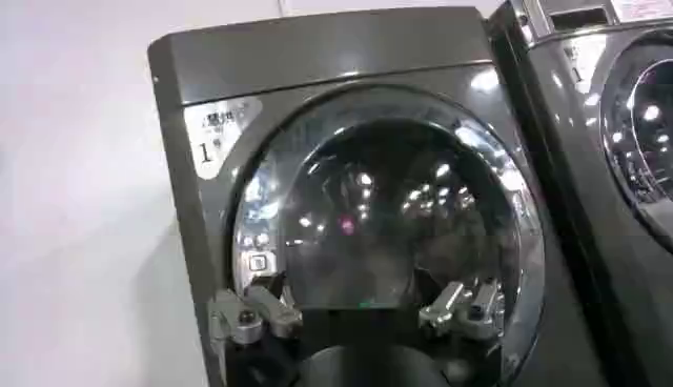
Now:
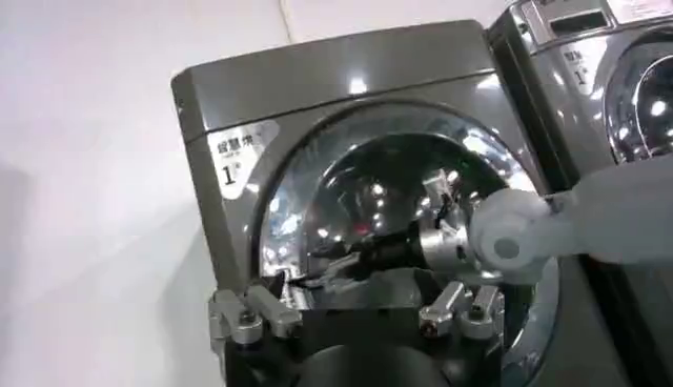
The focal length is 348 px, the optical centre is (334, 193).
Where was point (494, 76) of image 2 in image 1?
[491, 67]
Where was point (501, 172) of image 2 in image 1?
[493, 169]
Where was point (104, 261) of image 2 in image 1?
[75, 241]
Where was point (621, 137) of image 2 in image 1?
[616, 139]
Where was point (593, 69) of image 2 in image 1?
[591, 67]
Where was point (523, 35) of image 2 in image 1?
[523, 27]
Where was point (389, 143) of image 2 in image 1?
[379, 129]
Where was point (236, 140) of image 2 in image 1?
[214, 116]
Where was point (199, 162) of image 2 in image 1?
[174, 137]
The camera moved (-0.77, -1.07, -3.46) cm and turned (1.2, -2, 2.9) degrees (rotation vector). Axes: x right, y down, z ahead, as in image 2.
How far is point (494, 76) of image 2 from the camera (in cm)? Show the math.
Same point in image 1: (491, 67)
Lens distortion: small
With the camera's turn undone = (491, 67) rotated by (-1.2, 2, -2.9) degrees = (498, 65)
Shift in y = 65 - 76 = -11 px
Pixels from centre = 65 - 193 = -128 px
Depth = (focal length · move down - pixels from centre · move ahead) / shift = (348 · (-1.07) - (-128) · (-3.46)) / (-11) = (-372.36 - 442.88) / (-11) = -815.24 / (-11) = 74.1 cm
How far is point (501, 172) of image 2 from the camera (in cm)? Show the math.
Same point in image 1: (493, 169)
Lens distortion: small
With the camera's turn undone = (493, 169) rotated by (-1.2, 2, -2.9) degrees = (506, 168)
Shift in x = 506 - 501 = 5 px, too small to triangulate
Estimated depth ≈ 63.5 cm
